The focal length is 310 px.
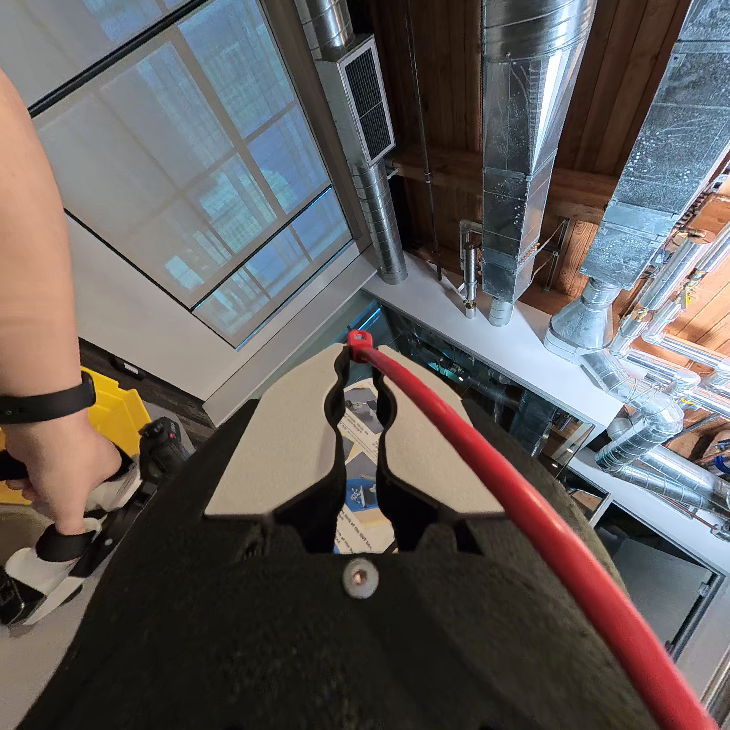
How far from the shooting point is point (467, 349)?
312.6 cm

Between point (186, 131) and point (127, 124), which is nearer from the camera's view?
point (127, 124)

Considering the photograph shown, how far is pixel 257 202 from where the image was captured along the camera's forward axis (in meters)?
2.972

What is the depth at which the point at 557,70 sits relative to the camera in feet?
4.398

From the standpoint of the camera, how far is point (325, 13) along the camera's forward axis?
188.1 centimetres

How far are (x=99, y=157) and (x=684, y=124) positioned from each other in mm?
3264

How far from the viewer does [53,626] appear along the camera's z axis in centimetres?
30.2

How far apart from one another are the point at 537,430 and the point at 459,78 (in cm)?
416.0

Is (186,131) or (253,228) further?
(253,228)

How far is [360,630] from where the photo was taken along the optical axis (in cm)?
4.4

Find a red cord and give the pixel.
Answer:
(474, 446)

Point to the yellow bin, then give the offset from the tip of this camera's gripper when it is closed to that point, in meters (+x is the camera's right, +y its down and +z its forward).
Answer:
(114, 414), offset (-0.456, 0.098, 0.414)

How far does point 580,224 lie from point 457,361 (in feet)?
7.155

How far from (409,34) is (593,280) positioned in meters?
1.933

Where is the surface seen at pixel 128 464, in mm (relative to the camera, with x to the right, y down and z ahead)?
(-263, 111, 340)

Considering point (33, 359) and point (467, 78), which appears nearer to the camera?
point (33, 359)

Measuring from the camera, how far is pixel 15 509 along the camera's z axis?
1.187 feet

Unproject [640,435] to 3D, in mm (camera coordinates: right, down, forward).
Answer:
(2180, 555, 2424)

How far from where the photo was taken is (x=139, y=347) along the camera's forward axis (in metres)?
2.838
